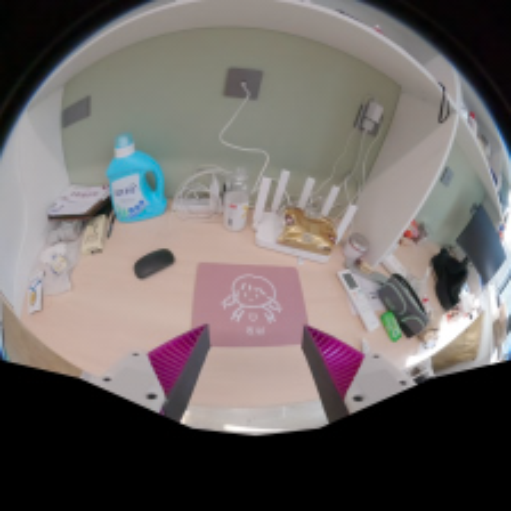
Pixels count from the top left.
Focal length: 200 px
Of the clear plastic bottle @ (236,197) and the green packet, the clear plastic bottle is taller.
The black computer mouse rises 21 millimetres from the table.
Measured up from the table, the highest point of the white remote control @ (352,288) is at 22 millimetres.
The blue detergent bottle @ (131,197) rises 262 millimetres from the table.
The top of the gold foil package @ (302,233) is 117 millimetres above the table.
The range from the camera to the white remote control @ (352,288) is 497 millimetres.
